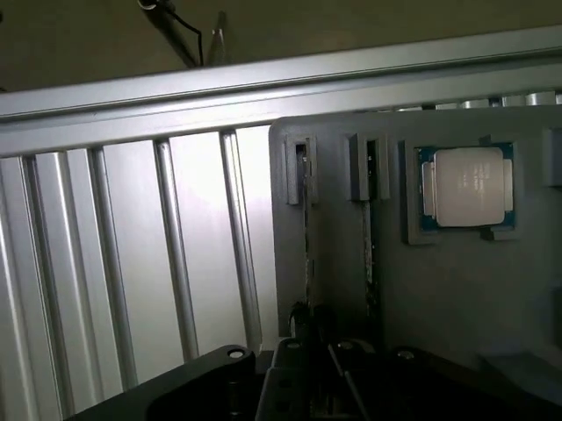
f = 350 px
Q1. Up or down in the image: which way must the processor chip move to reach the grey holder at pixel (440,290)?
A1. Down

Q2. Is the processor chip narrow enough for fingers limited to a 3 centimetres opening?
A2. No

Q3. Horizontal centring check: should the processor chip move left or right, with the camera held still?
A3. Left

